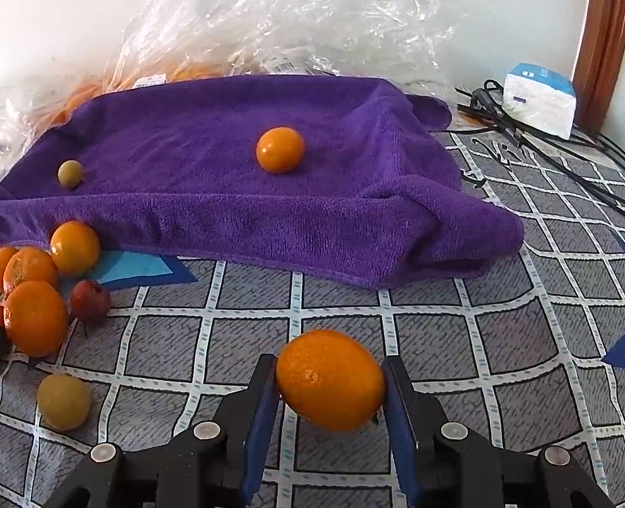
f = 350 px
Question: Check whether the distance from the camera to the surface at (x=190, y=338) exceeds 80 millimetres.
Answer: yes

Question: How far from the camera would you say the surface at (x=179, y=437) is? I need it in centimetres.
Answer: 6.8 centimetres

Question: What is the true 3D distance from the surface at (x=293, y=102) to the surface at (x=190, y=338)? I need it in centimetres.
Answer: 24.8 centimetres

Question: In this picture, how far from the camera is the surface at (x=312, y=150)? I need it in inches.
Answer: 10.2 inches

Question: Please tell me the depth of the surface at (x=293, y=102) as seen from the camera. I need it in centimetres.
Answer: 31.4 centimetres

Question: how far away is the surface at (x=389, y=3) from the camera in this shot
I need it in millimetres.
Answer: 302 millimetres

